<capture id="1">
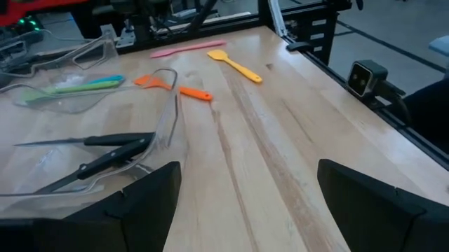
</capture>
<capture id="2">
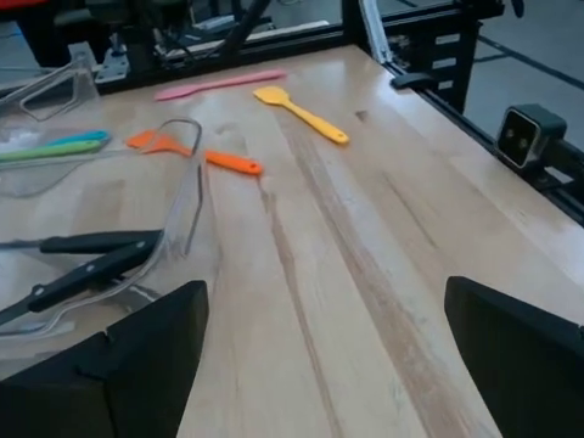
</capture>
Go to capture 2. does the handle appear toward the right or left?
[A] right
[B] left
[B]
